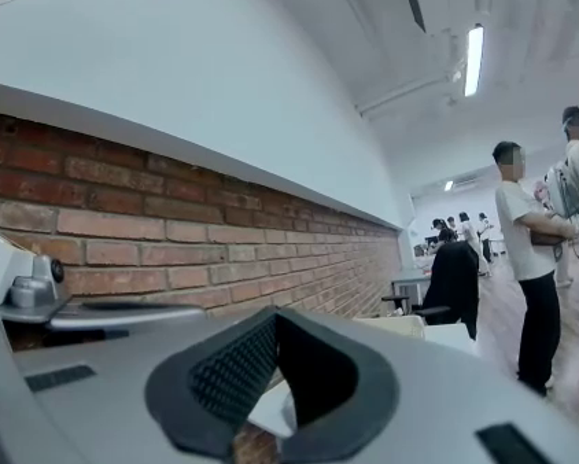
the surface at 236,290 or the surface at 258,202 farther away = the surface at 258,202
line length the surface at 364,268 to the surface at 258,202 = 112.0 cm
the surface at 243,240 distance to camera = 64.0 cm
